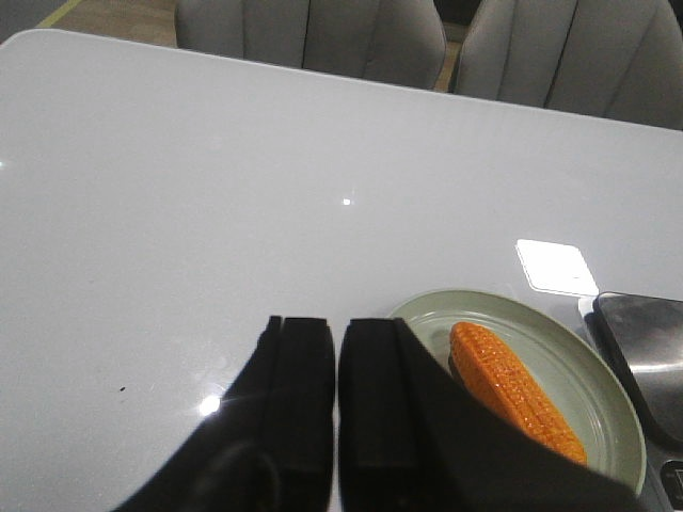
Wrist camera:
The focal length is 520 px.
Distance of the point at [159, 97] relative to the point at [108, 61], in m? 0.116 meters
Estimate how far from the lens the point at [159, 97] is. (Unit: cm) 65.9 centimeters
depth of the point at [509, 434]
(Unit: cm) 7.3 centimeters
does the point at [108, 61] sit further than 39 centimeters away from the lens yes
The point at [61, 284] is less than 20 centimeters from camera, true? no
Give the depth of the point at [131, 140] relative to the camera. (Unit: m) 0.579 meters
